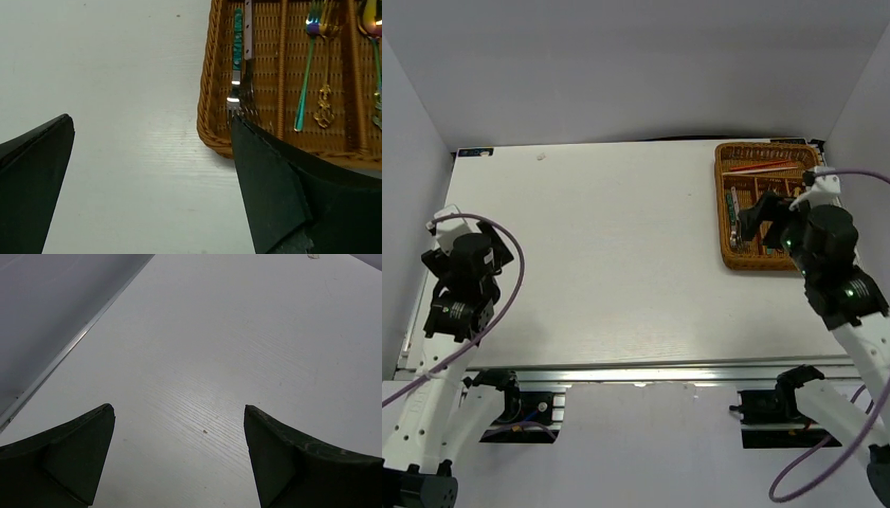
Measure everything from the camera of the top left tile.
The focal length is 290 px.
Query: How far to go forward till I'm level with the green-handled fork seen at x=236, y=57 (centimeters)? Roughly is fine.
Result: 24 cm from the fingertips.
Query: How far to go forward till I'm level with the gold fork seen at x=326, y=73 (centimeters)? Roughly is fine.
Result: 20 cm from the fingertips.
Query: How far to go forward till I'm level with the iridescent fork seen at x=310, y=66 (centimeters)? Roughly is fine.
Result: 21 cm from the fingertips.
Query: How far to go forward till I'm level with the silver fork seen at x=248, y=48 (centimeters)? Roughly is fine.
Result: 25 cm from the fingertips.
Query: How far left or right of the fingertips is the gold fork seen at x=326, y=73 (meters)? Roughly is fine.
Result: Should be 0.24 m right.
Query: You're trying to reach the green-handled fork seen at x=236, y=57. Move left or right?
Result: The answer is right.
